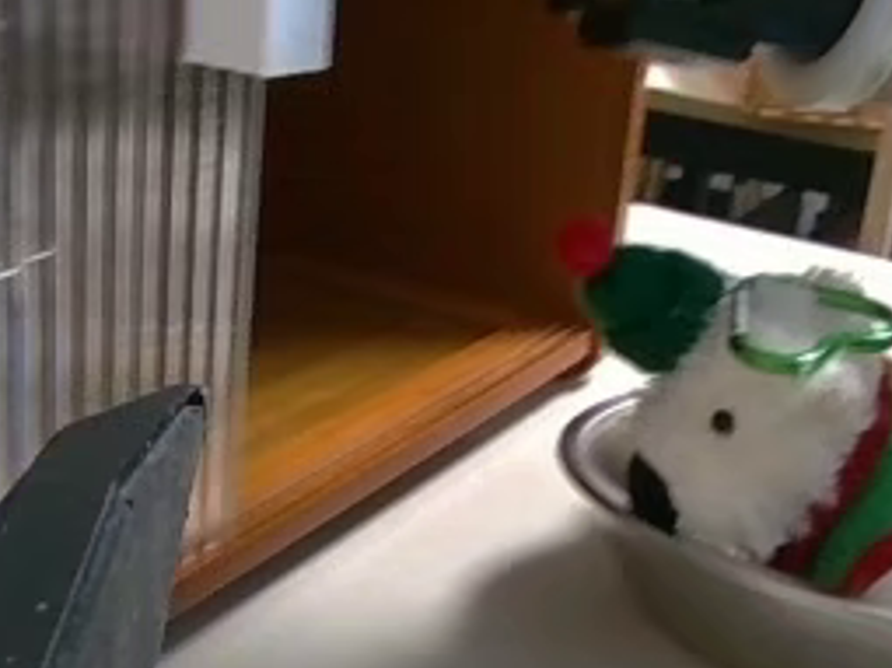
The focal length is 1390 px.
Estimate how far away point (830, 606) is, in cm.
30.9
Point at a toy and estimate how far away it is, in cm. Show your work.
Pixel: (802, 452)
Opposite edges: (726, 550), (830, 275)
Apparent size = sqrt((830 - 726)**2 + (550 - 275)**2) = 294 px
Actual size ~ 7.2 cm
Depth = focal length * actual size / apparent size = 1390 * 7.2 / 294 = 34.0 cm
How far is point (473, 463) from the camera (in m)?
0.447
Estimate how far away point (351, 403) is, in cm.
42.7
